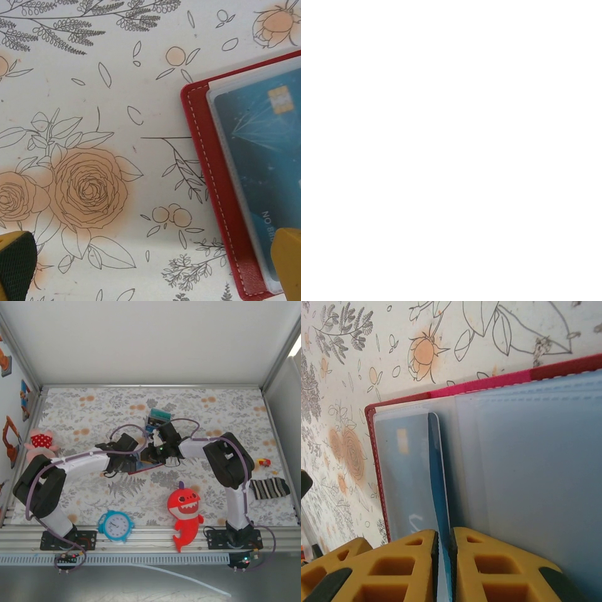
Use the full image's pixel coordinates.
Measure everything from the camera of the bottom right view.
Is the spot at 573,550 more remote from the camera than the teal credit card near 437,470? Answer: No
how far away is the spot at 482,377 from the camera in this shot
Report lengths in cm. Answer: 7.9 centimeters
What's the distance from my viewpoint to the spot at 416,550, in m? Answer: 0.072 meters
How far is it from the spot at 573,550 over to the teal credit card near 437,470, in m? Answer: 0.051 meters
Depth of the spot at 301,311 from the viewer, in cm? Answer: 21.3 centimeters
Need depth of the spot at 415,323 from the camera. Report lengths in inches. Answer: 3.9 inches
